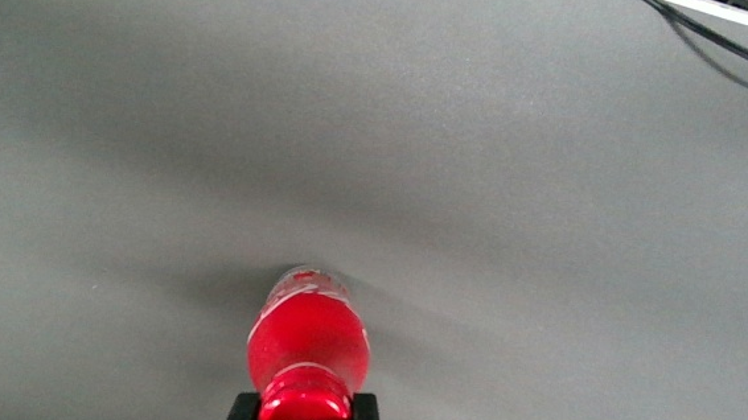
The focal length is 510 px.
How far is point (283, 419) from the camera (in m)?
0.133
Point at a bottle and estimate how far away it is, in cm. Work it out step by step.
Location: (308, 345)
Edge pixels: (249, 361), (361, 385)
Size in pixels = √((361 − 249)² + (385 − 361)²) = 115 px
Physical size ≈ 4.1 cm
Depth = focal length × physical size ÷ size in pixels = 510 × 4.1 ÷ 115 = 18.2 cm
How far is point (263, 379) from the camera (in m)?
0.171
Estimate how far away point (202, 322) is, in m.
0.322
